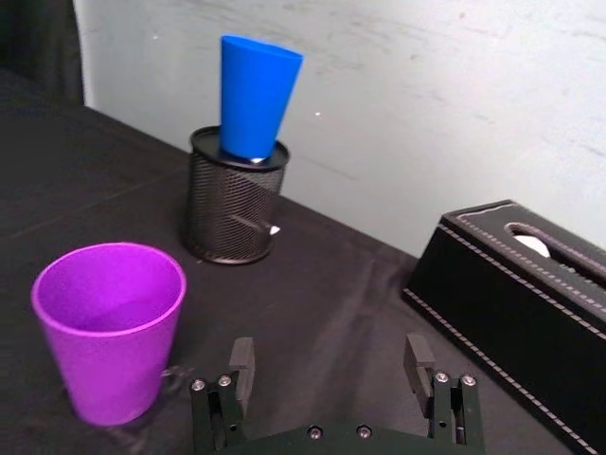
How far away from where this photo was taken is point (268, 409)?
229 mm

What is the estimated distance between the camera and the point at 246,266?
341 mm

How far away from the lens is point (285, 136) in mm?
755

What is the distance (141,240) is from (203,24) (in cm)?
58.6

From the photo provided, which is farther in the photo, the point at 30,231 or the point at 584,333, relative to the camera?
the point at 30,231

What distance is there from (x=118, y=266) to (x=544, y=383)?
0.295 meters

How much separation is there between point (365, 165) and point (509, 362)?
1.554 feet

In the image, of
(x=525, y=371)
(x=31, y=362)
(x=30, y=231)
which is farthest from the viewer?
(x=30, y=231)

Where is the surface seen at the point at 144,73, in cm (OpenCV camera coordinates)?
(-36.6, -36.0, 85.9)

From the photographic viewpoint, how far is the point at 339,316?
12.42 inches

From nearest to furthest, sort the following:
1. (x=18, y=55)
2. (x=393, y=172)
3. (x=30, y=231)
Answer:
(x=30, y=231), (x=393, y=172), (x=18, y=55)

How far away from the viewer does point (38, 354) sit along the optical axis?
221 mm

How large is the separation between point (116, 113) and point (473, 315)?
38.03 inches

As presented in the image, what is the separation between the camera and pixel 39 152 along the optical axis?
16.49 inches

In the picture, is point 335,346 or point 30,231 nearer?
point 335,346

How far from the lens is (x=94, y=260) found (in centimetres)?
19.1

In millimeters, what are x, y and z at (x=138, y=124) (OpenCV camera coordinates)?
(-410, -260, 930)

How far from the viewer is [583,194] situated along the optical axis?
0.559m

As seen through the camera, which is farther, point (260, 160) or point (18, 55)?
point (18, 55)

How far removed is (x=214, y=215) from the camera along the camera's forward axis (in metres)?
0.311

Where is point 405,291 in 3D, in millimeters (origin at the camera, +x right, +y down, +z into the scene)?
(97, 59, 349)

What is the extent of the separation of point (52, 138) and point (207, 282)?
0.309 metres

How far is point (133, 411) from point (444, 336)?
0.250 metres
